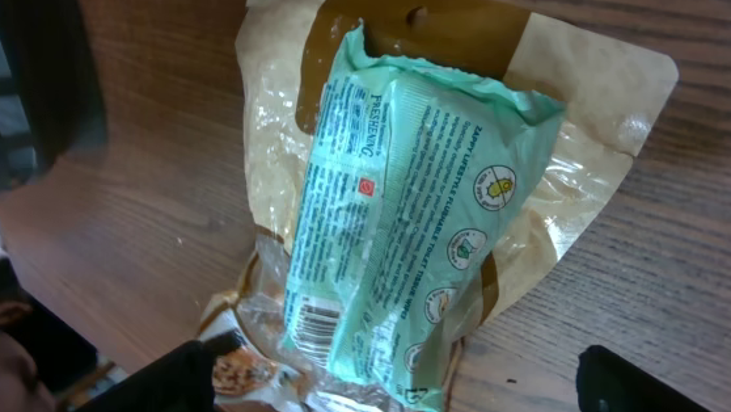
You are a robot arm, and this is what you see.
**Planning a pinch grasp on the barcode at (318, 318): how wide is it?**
1.3 centimetres

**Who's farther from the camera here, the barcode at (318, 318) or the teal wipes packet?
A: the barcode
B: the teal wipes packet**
A

